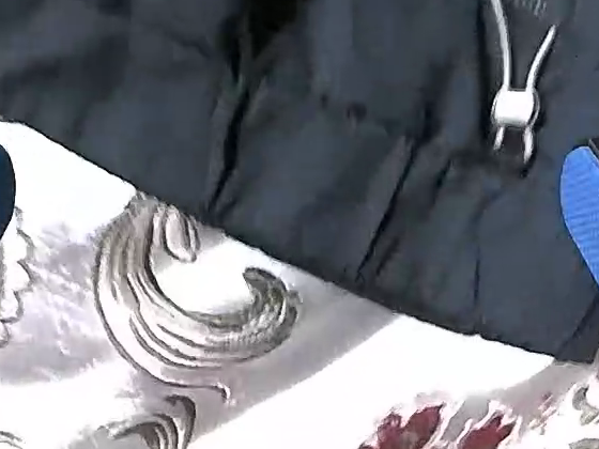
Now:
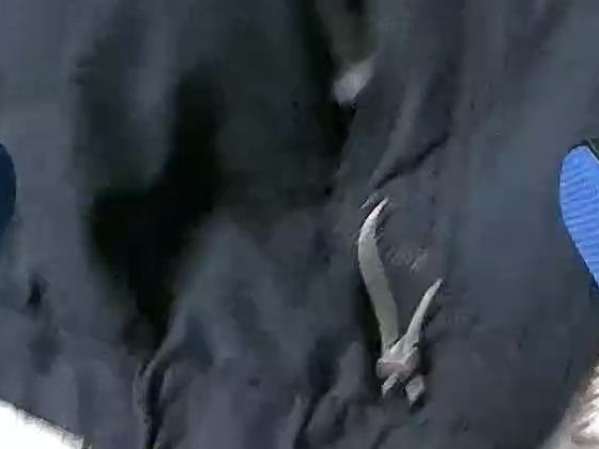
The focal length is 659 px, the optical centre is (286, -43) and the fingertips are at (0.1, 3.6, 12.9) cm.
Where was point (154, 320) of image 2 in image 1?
[252, 27]
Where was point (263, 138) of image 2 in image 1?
out of view
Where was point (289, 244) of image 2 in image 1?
out of view
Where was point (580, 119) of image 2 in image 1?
out of view
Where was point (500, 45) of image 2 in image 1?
out of view
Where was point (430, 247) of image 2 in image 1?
out of view
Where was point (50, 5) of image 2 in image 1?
out of view
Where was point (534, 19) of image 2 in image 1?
out of view
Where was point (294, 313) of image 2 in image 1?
[408, 38]
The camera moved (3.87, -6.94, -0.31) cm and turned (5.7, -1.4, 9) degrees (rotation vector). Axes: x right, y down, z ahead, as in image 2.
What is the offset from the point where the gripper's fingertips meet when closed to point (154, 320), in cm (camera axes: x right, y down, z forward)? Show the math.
In image 1: (252, 27)
Lens distortion: too large to triangulate
Depth by eye ≈ 16.8 cm
Right of the camera ≈ -3.8 cm
Down from the camera ≈ 10.6 cm
Offset = (right, down, depth) - fingertips = (-3.8, 10.6, 16.8) - (0.1, 3.6, 12.9) = (-3.9, 7.0, 3.9) cm
Would the fingertips close on that exact spot? no
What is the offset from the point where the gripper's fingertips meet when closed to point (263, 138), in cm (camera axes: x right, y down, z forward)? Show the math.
In image 1: out of view, so can't triangulate
Depth by eye ≈ 18.6 cm
Right of the camera ≈ -0.7 cm
Down from the camera ≈ 5.3 cm
Offset = (right, down, depth) - fingertips = (-0.7, 5.3, 18.6) - (0.1, 3.6, 12.9) = (-0.8, 1.7, 5.7) cm
Would the fingertips close on that exact spot? no
